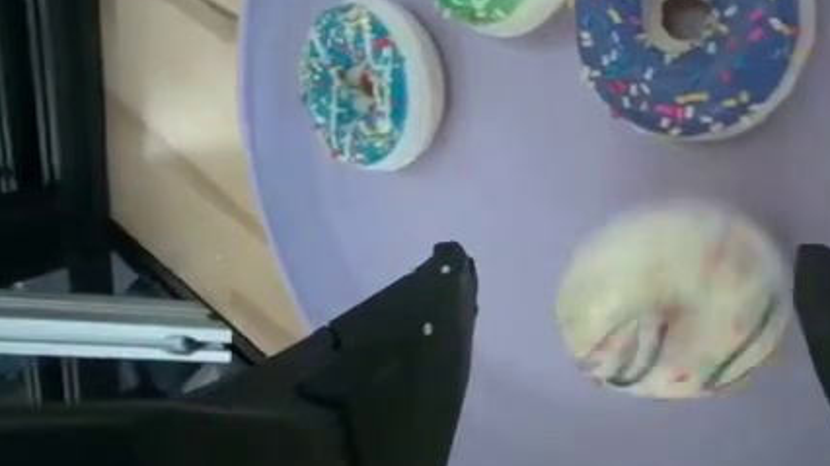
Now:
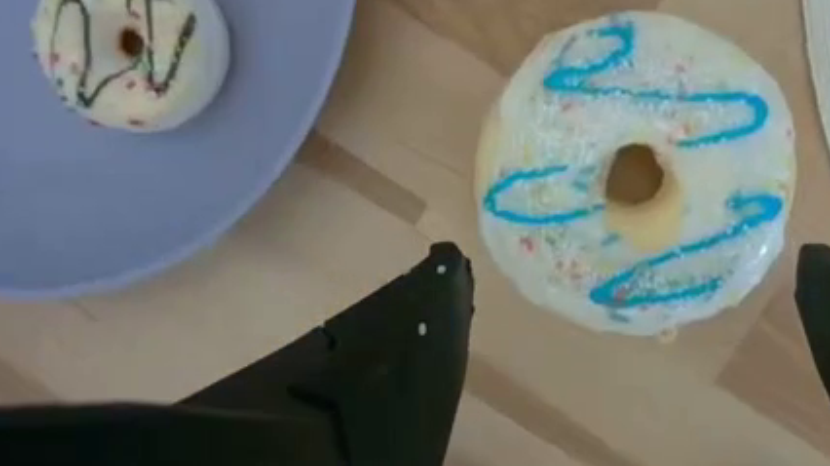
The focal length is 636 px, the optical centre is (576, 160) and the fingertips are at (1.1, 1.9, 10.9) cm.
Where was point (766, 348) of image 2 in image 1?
out of view
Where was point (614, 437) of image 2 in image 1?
out of view
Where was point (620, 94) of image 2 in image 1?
out of view
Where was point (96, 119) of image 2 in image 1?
[638, 399]
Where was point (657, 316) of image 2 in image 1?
out of view
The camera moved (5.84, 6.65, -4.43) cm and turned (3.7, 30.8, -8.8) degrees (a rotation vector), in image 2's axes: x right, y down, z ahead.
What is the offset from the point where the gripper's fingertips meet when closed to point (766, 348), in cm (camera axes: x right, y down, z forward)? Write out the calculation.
Match in image 1: out of view, so can't triangulate
Estimated depth ≈ 18.6 cm
Right of the camera = (x - centre x) · depth / focal length = (766 - 576) · 18.6 / 636 = 5.6 cm
Down from the camera = (y - centre y) · depth / focal length = (348 - 160) · 18.6 / 636 = 5.5 cm
Offset = (right, down, depth) - fingertips = (5.6, 5.5, 18.6) - (1.1, 1.9, 10.9) = (4.5, 3.6, 7.7) cm
Between the fingers? no
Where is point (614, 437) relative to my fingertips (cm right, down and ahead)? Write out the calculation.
Match in image 1: out of view, so can't triangulate
Estimated depth ≈ 19.2 cm
Right of the camera = (x - centre x) · depth / focal length = (614 - 576) · 19.2 / 636 = 1.1 cm
Down from the camera = (y - centre y) · depth / focal length = (437 - 160) · 19.2 / 636 = 8.4 cm
Offset = (right, down, depth) - fingertips = (1.1, 8.4, 19.2) - (1.1, 1.9, 10.9) = (0.0, 6.5, 8.3) cm
Between the fingers? no
